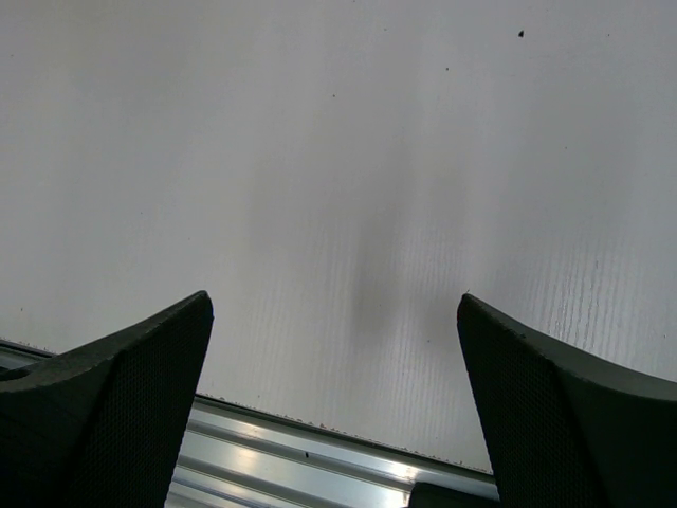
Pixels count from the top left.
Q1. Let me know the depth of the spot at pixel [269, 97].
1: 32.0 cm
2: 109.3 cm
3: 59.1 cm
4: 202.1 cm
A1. 1

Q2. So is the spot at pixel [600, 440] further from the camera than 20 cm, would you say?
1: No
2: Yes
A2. 1

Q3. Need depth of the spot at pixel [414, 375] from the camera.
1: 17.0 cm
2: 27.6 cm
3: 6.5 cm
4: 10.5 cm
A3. 2

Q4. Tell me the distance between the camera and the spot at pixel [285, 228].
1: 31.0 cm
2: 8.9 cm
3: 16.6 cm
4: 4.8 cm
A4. 1

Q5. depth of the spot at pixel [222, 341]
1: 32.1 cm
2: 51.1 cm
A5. 1

